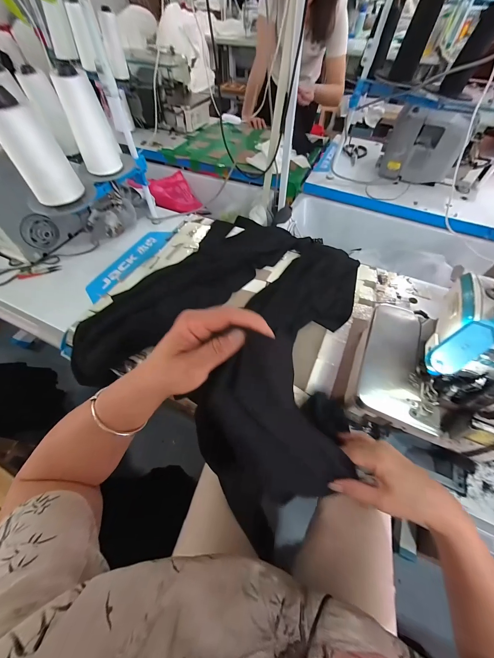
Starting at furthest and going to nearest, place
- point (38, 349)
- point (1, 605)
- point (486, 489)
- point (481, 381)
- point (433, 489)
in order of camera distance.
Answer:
point (38, 349), point (486, 489), point (481, 381), point (433, 489), point (1, 605)

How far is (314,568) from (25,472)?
0.51 m

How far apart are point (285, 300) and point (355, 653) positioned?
46.2 centimetres

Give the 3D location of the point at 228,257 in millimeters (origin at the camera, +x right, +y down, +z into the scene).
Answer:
(-50, -197, 677)

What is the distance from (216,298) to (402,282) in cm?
48.4

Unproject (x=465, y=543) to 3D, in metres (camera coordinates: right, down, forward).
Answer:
(0.224, 0.220, 0.254)

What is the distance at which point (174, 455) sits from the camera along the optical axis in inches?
44.89

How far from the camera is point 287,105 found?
2.084 ft

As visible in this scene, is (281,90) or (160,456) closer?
(281,90)

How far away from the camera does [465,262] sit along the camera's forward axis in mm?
777

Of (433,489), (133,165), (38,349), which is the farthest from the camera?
(38,349)

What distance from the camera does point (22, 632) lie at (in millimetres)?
144

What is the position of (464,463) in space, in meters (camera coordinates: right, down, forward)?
(0.362, 0.223, 0.410)

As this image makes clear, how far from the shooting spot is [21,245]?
0.62m

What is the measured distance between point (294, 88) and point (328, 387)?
713 mm

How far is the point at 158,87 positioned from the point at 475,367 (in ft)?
4.76

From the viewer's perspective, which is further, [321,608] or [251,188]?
[251,188]

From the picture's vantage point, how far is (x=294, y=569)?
1.569 feet

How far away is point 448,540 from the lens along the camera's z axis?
26.0 centimetres

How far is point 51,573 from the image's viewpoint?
0.18m

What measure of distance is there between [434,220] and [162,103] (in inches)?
46.92

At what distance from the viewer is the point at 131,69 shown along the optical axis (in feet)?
3.33
